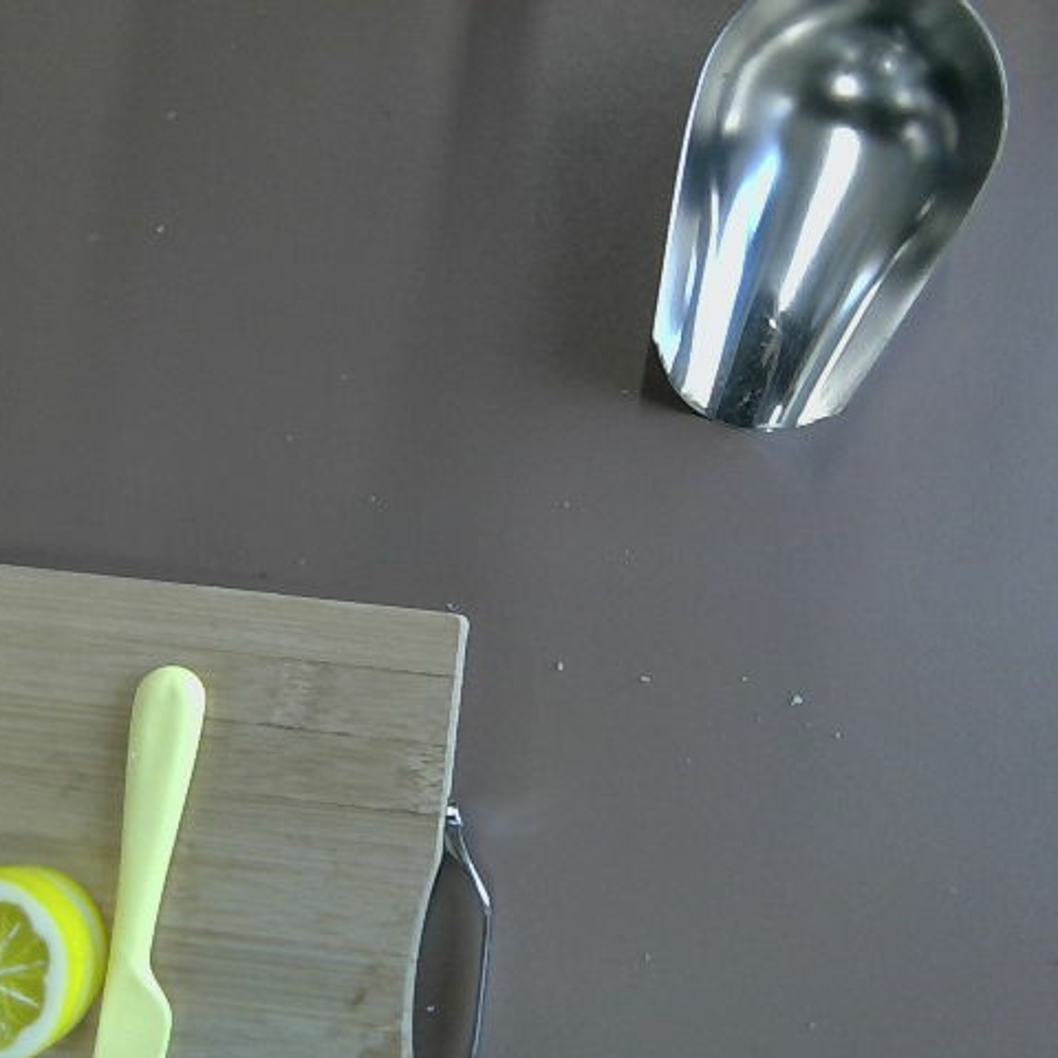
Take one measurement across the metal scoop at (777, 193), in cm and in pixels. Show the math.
Physical size ≈ 9.1 cm
Edges: (676, 167), (951, 240)
Size in pixels = sqrt((951 - 676)^2 + (240 - 167)^2) = 285 px
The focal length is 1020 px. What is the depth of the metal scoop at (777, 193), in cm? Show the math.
Distance from the camera = focal length * physical size / size in pixels = 1020 * 9.1 / 285 = 32.6 cm
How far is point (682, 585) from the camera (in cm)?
35.0
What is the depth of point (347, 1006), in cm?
32.4
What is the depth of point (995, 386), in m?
0.353
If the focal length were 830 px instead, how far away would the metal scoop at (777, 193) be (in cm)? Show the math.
Distance from the camera = focal length * physical size / size in pixels = 830 * 9.1 / 285 = 26.5 cm
